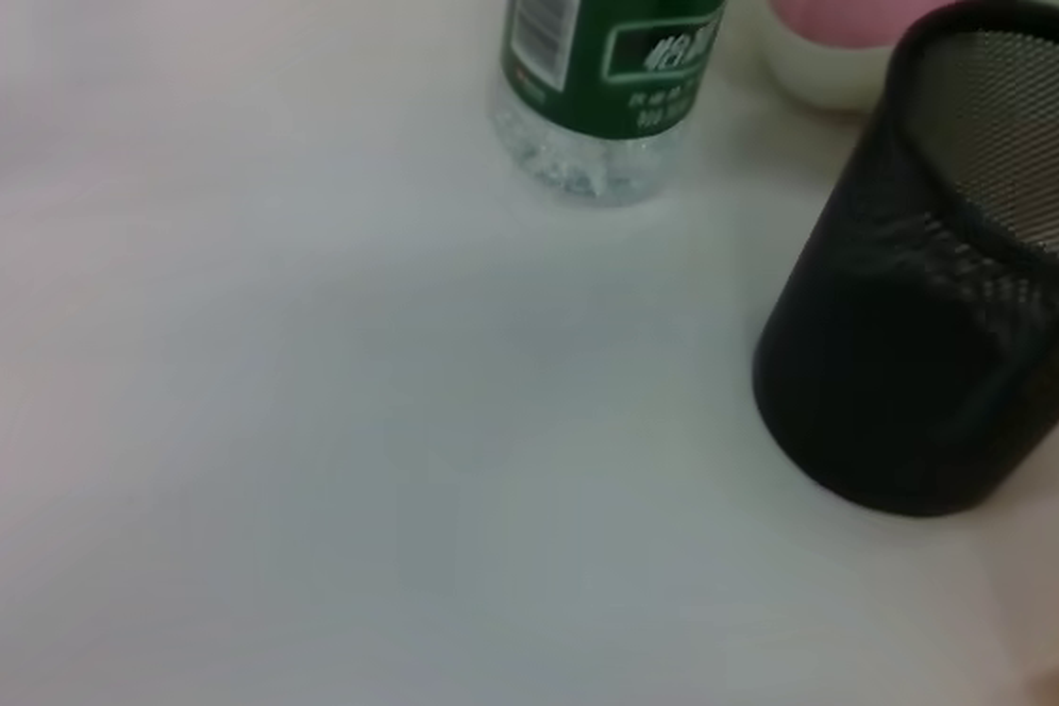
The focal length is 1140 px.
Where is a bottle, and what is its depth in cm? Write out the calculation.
Location: (599, 80)
Endpoints: (500, 79), (692, 105)
Size in pixels = sqrt((692 - 500)^2 + (105 - 79)^2) = 194 px
True size ≈ 5.5 cm
Depth = focal length * true size / size in pixels = 1140 * 5.5 / 194 = 32.3 cm
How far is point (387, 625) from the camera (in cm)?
26.5
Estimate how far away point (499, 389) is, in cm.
30.5
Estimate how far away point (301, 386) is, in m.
0.29
